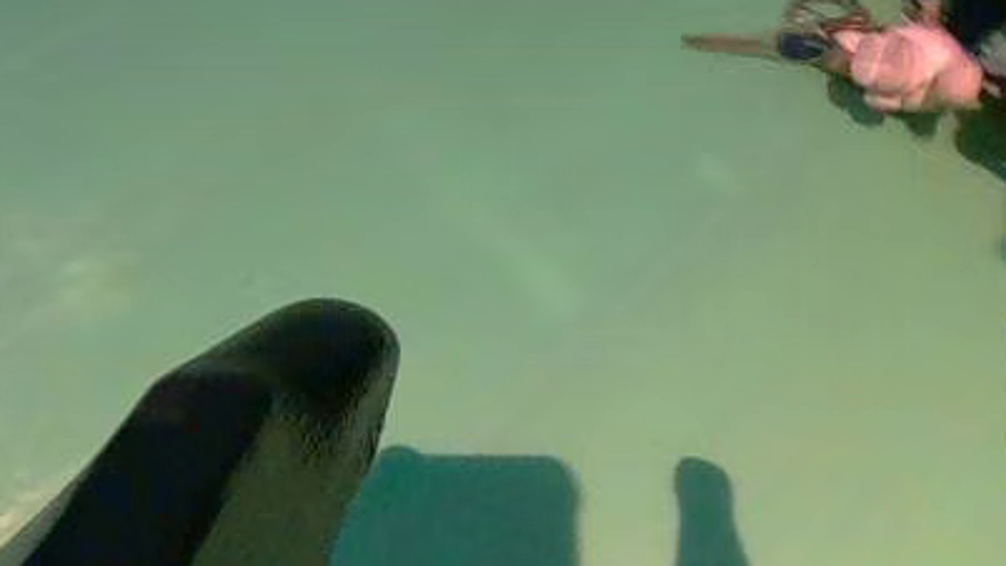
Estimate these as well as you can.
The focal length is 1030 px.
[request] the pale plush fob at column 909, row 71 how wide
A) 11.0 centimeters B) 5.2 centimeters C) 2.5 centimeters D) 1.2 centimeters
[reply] C
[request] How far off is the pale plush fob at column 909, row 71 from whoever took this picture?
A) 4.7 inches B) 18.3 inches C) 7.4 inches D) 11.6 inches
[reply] D
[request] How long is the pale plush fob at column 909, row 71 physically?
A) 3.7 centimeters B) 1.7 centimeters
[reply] A
